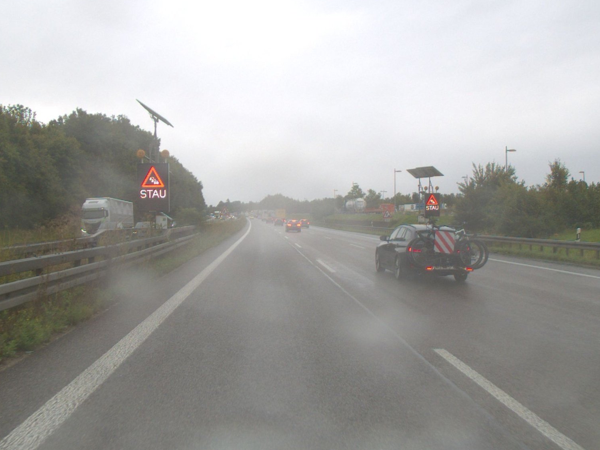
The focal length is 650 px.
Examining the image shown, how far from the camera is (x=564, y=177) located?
150 feet

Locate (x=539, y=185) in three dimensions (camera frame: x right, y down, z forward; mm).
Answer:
(17359, -2750, 47419)

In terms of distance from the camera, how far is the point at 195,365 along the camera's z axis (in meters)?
6.98

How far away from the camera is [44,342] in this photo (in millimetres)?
7653

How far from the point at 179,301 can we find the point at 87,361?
5.48 m

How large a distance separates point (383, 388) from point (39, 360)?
3850mm

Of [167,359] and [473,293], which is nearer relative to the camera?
[167,359]

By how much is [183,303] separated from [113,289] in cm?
160

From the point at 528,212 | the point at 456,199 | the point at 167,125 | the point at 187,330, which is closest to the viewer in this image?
the point at 187,330

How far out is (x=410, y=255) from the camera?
15268 millimetres

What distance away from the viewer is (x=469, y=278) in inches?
588

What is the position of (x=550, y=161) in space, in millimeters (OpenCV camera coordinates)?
(17550, -4219, 45919)

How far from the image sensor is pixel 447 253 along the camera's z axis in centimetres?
1456

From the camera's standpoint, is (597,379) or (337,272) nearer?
(597,379)

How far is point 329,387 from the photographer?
616 centimetres

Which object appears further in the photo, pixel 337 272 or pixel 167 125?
pixel 167 125

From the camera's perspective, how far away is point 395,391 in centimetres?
604

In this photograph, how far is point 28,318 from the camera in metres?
7.79

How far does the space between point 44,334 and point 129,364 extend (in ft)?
4.31

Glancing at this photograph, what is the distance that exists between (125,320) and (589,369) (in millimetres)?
6524

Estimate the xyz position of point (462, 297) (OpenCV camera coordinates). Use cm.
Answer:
(325, 138, 1304)

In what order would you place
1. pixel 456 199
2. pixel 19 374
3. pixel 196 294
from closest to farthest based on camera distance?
pixel 19 374 → pixel 196 294 → pixel 456 199

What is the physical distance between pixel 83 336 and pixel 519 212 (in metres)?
37.3
